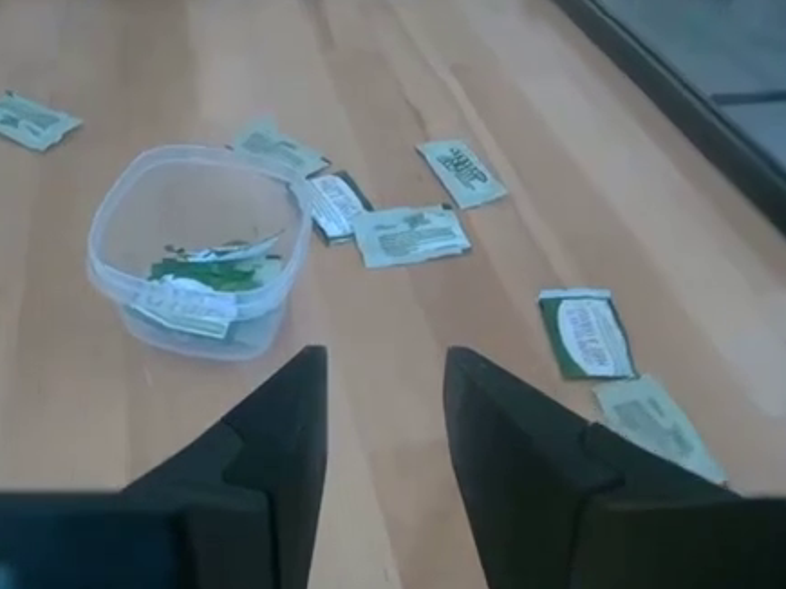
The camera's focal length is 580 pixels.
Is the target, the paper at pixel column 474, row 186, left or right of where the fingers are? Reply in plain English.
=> Relative to my fingers, the paper at pixel column 474, row 186 is on my right.
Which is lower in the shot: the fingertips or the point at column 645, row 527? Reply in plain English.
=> The point at column 645, row 527 is lower in the shot.
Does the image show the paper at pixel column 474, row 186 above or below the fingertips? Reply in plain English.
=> In the image, the paper at pixel column 474, row 186 is above the fingertips.
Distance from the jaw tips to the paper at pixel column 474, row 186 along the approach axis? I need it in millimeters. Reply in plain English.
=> The approach depth from the fingertips to the paper at pixel column 474, row 186 is about 255 mm.
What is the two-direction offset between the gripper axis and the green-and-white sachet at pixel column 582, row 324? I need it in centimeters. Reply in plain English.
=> The sideways and vertical offset from the gripper's axis to the green-and-white sachet at pixel column 582, row 324 is 11.2 cm right and 6.5 cm down.
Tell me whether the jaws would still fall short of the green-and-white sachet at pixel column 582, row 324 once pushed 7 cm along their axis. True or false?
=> True.
